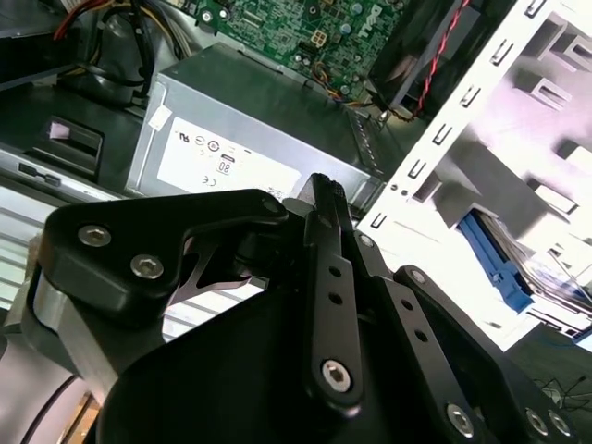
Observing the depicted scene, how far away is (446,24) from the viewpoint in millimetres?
169

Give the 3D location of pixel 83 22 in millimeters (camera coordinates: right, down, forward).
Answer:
(-178, -167, 305)

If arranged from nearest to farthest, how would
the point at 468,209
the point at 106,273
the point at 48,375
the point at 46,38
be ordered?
1. the point at 106,273
2. the point at 46,38
3. the point at 468,209
4. the point at 48,375

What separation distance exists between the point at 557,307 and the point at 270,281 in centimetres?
26.4

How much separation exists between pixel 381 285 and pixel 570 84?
0.35 m

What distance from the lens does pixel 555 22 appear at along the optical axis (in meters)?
0.27

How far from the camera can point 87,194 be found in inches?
8.69

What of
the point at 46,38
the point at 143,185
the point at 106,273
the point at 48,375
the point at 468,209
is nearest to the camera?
the point at 106,273

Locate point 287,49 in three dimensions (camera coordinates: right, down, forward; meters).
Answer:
(-0.007, -0.145, 0.309)

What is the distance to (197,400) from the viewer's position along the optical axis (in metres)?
0.06

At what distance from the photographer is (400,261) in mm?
449

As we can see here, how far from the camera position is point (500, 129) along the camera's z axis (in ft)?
1.16

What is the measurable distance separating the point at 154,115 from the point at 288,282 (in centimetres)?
14.5

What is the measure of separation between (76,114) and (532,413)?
36.1 cm

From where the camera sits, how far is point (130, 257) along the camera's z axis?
0.241ft

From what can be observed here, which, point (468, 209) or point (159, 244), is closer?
point (159, 244)

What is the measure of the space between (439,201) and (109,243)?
379 millimetres

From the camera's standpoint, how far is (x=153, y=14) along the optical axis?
29.4cm

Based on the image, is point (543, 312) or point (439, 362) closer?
point (439, 362)

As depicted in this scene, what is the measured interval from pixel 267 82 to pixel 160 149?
0.11 meters

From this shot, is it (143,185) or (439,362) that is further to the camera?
(143,185)

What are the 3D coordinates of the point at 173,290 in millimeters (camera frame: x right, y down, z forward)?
(-24, 14, 73)

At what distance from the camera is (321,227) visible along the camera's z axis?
0.384 feet
